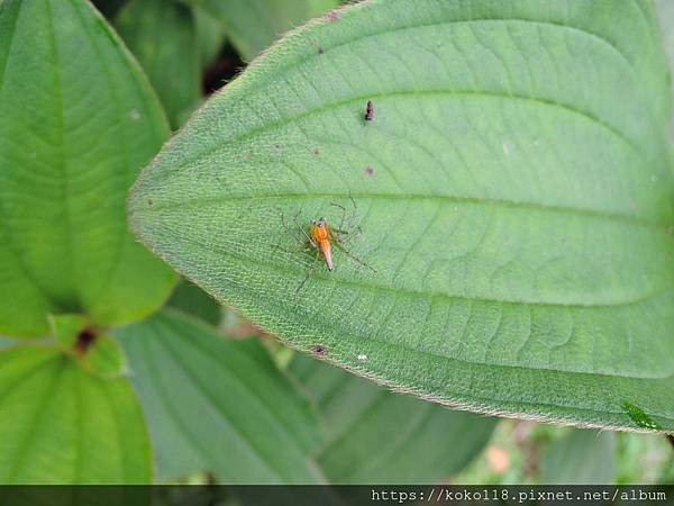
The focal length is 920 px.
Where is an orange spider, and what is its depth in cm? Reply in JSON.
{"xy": [325, 240], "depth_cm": 14.4}
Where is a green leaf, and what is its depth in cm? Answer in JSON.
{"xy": [218, 404], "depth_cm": 21.5}
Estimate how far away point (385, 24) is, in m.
0.155
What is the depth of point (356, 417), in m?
0.236
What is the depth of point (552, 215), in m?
0.168
